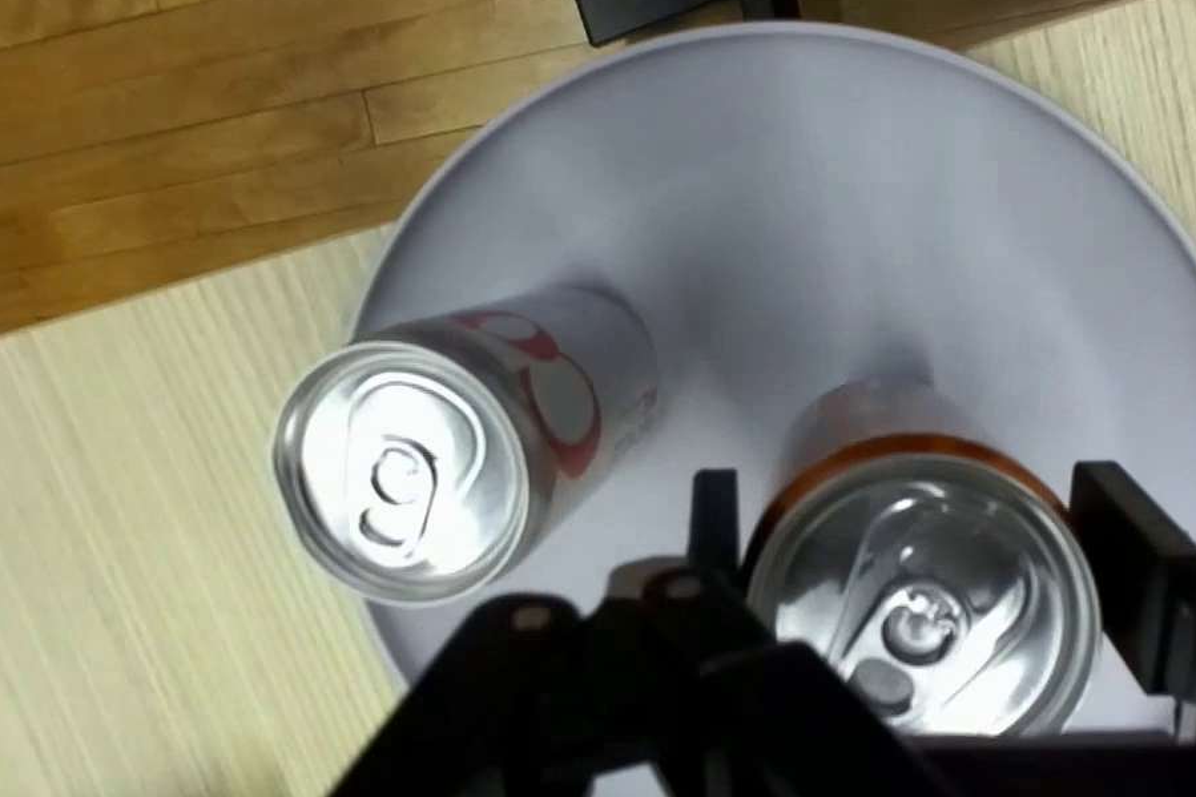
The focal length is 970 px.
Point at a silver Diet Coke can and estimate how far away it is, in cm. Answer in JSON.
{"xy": [463, 422], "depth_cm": 18.5}
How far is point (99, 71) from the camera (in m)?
1.057
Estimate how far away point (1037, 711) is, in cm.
15.1
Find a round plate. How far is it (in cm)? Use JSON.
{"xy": [854, 216], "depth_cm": 26.7}
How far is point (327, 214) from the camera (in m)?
1.056
